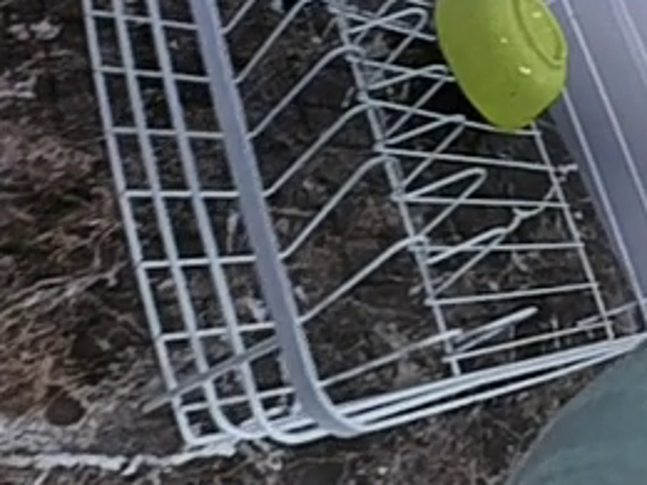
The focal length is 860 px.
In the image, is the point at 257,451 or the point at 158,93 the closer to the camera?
the point at 257,451

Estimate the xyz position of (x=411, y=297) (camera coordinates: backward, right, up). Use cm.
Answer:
(-47.6, 4.9, -3.1)

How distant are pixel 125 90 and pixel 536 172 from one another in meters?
0.350

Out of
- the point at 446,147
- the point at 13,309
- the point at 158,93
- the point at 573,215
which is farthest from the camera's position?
the point at 573,215

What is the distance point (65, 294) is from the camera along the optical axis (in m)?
0.332

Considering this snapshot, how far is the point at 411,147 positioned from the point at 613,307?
23.2cm

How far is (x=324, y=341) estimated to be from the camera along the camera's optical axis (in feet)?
1.373

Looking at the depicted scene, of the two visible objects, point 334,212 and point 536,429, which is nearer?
point 334,212

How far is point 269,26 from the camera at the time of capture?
0.485 metres

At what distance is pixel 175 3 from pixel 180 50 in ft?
0.100

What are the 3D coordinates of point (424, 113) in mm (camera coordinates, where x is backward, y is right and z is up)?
(-546, 64, 84)

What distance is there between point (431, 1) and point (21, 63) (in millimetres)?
360

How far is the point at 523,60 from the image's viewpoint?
0.547 metres

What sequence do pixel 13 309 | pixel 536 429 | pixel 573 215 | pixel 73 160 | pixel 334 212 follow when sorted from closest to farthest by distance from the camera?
pixel 13 309, pixel 73 160, pixel 334 212, pixel 536 429, pixel 573 215

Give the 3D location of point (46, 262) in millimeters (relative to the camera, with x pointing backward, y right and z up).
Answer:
(-331, -111, -8)

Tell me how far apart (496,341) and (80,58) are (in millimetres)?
296

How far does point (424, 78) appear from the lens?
1.869 ft

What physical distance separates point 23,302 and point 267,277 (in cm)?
11.9

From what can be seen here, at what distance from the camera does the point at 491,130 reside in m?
0.601

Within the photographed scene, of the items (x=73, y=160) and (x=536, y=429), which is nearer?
(x=73, y=160)

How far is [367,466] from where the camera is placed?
1.329 ft

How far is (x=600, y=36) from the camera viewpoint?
730mm

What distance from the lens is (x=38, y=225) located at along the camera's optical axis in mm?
335
